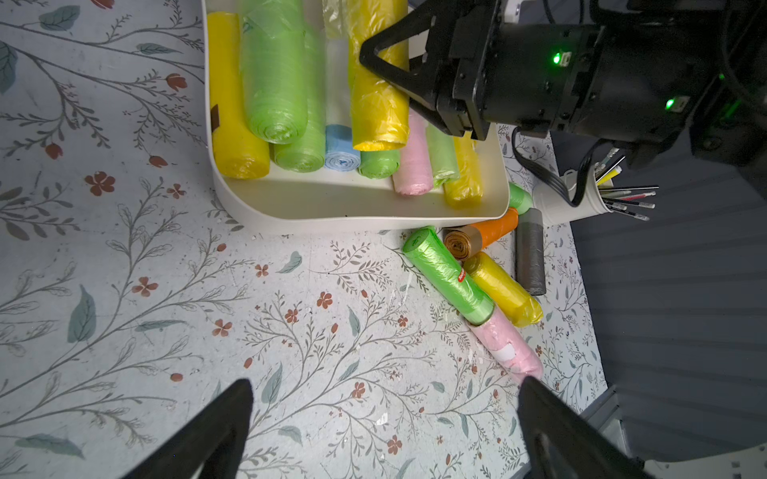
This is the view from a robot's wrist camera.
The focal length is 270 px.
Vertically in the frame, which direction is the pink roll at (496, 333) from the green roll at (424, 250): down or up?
down
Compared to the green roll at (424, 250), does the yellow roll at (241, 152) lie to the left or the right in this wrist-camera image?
left
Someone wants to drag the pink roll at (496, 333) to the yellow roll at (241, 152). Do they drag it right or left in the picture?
left
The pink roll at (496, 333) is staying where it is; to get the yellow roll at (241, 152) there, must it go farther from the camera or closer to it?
farther
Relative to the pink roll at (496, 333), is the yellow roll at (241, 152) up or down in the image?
up
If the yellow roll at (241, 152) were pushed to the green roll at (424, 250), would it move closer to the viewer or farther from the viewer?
farther
